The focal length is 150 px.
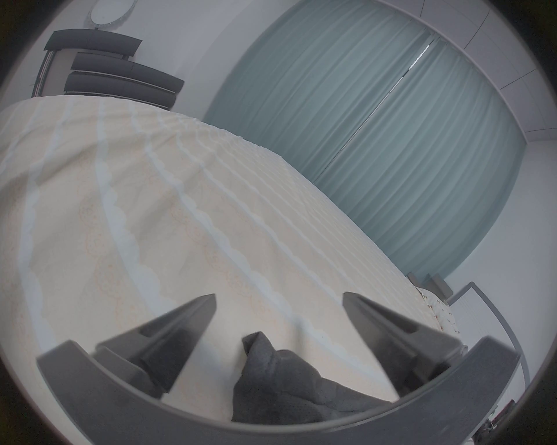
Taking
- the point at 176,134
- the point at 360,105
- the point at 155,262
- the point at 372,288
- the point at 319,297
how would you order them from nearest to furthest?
the point at 155,262 → the point at 319,297 → the point at 176,134 → the point at 372,288 → the point at 360,105

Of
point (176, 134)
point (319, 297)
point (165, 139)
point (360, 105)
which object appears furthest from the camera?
point (360, 105)

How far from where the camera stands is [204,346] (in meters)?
0.070

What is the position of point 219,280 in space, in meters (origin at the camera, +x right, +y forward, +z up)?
(-0.047, 0.114, -0.047)

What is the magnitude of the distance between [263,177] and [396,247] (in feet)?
4.750

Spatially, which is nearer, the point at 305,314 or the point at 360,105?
the point at 305,314

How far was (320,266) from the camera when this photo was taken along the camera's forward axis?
9.14 inches

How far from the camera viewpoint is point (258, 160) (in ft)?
1.765

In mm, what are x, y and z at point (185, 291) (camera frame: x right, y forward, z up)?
(-64, 90, -48)

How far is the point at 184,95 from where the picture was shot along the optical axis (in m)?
1.169

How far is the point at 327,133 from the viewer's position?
3.958 feet

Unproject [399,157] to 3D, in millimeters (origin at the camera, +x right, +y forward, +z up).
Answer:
(1062, 1011, 563)

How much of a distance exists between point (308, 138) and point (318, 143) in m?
0.111

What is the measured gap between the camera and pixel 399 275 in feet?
2.420

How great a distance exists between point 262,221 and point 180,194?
0.119 m

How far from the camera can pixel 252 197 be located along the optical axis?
0.882 feet

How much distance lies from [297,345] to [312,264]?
0.418ft

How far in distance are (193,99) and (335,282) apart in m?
2.123

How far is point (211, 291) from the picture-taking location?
0.103m

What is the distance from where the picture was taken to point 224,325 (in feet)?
0.292

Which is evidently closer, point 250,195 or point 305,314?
point 305,314

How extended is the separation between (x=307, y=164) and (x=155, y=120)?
1.263m
